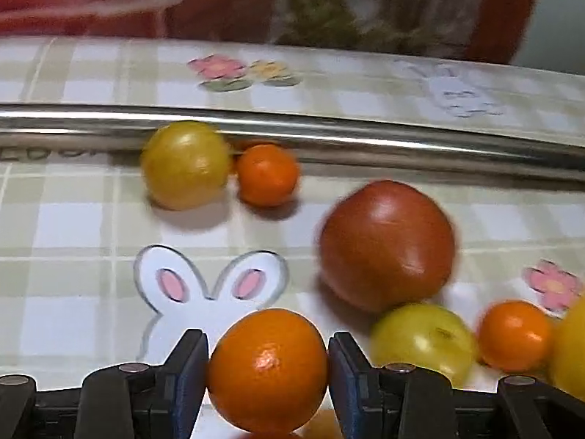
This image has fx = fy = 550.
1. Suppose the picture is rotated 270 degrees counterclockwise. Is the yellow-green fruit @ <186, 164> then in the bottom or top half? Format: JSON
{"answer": "top"}
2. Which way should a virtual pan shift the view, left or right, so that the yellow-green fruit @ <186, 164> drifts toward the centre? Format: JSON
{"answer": "left"}
